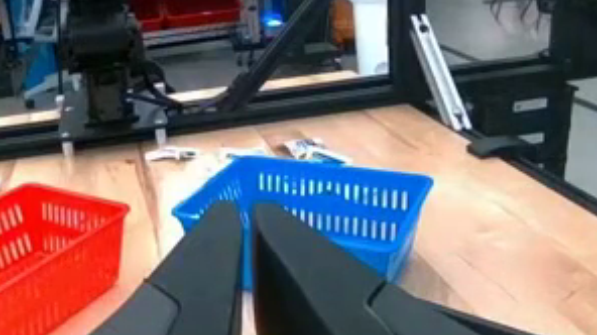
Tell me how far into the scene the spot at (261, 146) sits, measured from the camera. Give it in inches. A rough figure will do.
29 inches
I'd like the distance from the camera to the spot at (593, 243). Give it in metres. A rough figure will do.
0.51 metres
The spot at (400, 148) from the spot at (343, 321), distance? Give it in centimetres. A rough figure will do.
64 centimetres
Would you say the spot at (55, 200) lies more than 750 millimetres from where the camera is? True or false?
false
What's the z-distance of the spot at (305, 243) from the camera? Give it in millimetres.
89 millimetres
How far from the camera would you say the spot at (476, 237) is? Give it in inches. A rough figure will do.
21 inches
